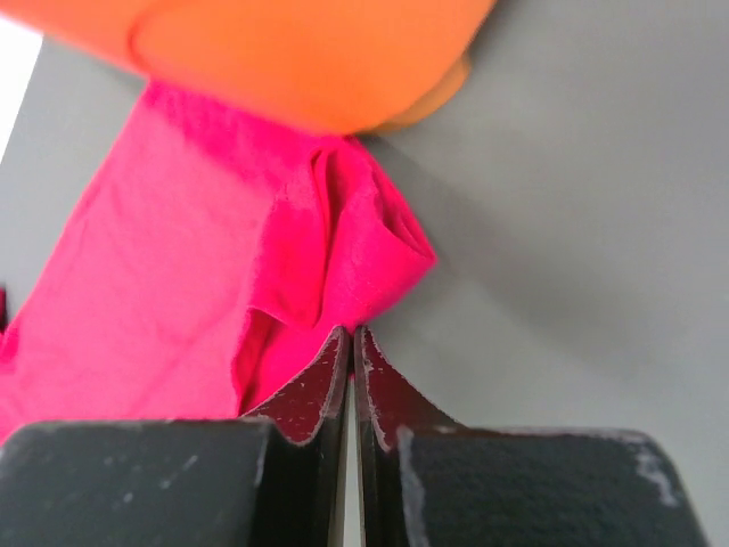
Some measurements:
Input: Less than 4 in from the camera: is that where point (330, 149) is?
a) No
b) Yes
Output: a) No
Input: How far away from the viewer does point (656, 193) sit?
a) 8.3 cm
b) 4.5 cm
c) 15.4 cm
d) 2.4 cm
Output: c) 15.4 cm
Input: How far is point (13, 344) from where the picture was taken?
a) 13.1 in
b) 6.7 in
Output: a) 13.1 in
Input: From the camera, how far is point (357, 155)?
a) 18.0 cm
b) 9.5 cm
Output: a) 18.0 cm
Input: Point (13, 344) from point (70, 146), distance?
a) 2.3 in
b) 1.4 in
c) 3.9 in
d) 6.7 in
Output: d) 6.7 in
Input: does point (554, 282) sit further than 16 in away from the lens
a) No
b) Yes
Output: a) No
